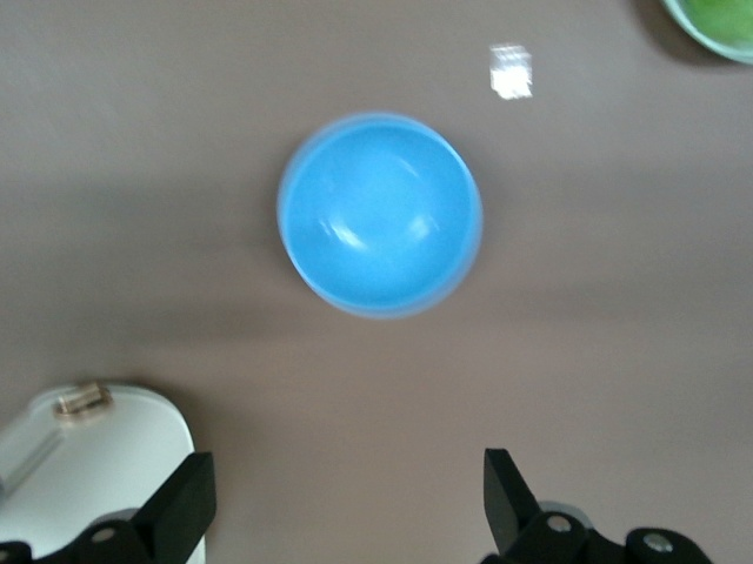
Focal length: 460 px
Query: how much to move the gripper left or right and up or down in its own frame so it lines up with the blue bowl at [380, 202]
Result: 1.0 cm right / 11.0 cm up
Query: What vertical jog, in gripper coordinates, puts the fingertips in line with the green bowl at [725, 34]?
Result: 22.4 cm up
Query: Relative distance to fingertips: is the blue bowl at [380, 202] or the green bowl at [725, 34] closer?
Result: blue bowl
